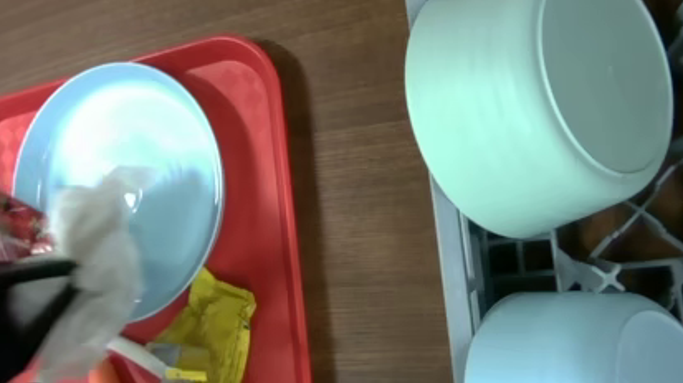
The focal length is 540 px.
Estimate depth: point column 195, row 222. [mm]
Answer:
Its depth is about 360 millimeters.
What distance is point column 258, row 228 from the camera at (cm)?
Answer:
Approximately 35.1 centimeters.
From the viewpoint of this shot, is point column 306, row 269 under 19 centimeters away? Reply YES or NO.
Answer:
NO
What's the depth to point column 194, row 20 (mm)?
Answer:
Around 382 millimeters.
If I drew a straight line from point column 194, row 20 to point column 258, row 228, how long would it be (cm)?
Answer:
Just about 15.8 centimeters.
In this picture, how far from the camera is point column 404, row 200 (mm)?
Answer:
It's 326 millimeters away.
